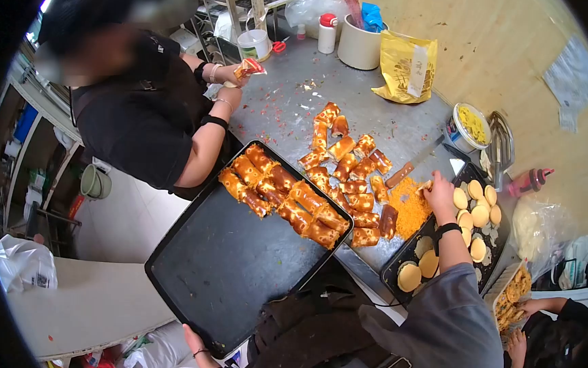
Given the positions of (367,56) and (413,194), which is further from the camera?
(367,56)

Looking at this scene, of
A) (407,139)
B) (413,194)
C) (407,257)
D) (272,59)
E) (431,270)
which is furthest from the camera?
(272,59)

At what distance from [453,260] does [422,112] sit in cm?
60.9

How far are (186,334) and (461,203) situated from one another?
0.98 m

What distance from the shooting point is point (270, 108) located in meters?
0.72

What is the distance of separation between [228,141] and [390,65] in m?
0.61

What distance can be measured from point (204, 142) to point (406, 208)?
1.946 ft

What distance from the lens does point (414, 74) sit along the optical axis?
55.2cm

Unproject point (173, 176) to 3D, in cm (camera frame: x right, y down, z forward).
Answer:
(-25.8, -1.7, 39.7)

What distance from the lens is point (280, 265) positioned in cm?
54.3

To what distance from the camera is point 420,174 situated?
626mm

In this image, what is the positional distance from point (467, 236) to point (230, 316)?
80.9 centimetres

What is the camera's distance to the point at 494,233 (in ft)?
1.75

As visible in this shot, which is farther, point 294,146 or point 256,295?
point 294,146

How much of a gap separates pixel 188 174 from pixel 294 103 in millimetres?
462

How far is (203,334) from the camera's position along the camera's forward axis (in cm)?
47.4

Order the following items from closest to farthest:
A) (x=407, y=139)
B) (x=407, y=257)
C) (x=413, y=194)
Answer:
(x=407, y=257) < (x=413, y=194) < (x=407, y=139)

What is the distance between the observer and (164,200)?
1.49m

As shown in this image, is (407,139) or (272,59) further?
(272,59)

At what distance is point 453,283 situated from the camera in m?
0.27

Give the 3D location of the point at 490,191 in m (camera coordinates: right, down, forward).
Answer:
(0.757, 0.025, 0.542)

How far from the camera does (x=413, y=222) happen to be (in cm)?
54.2

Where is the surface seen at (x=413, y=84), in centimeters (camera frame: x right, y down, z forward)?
(41.9, -35.6, 59.6)
